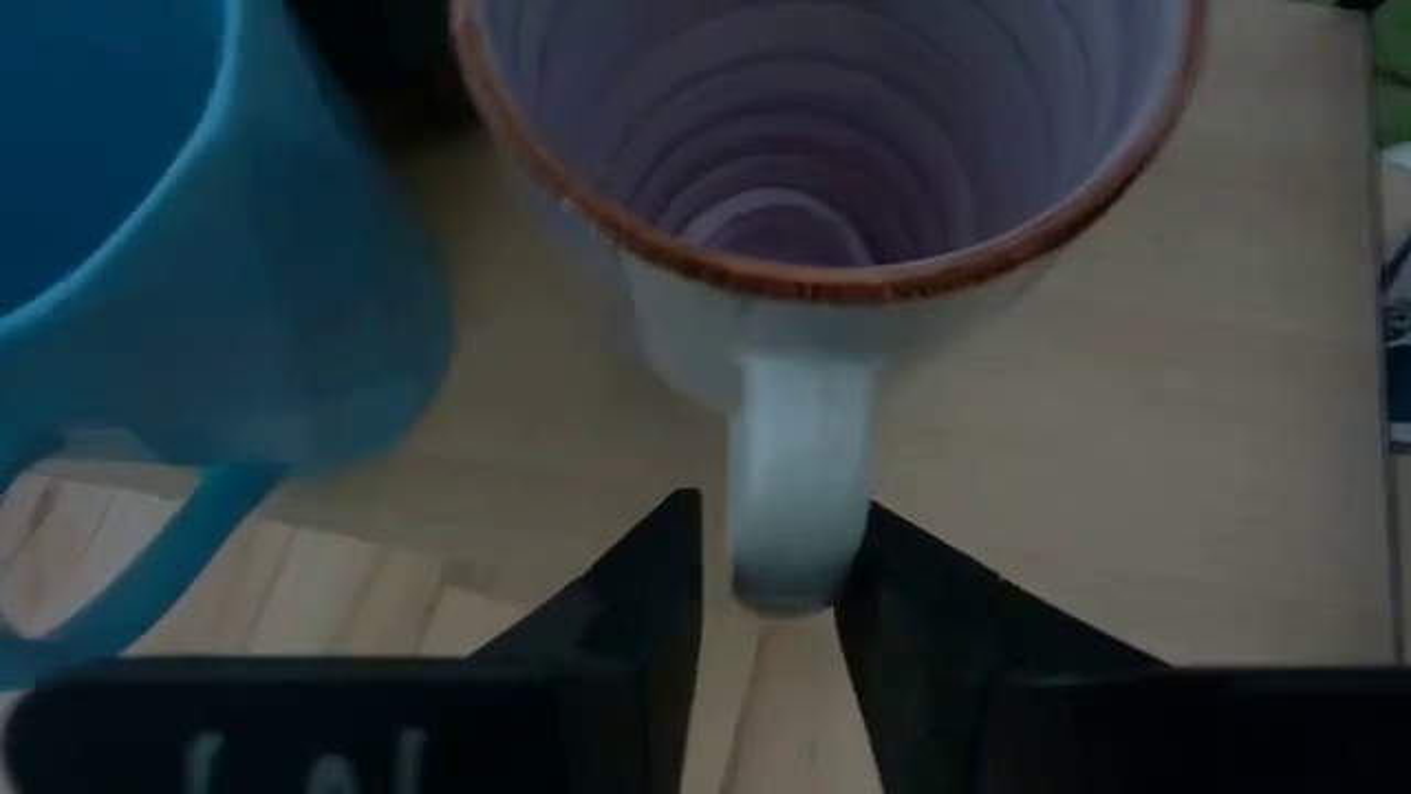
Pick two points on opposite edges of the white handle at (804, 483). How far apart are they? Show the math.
True size ~ 1.6 cm
Opposite edges: (727, 479), (870, 487)
Size in pixels = sqrt((870 - 727)**2 + (487 - 479)**2) = 143 px
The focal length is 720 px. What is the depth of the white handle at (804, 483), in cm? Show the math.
Depth = focal length * true size / size in pixels = 720 * 1.6 / 143 = 8.1 cm
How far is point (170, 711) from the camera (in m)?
0.033
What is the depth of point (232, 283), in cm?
9.3
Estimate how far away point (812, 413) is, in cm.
7.3
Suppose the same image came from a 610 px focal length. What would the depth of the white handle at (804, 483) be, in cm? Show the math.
Depth = focal length * true size / size in pixels = 610 * 1.6 / 143 = 6.8 cm
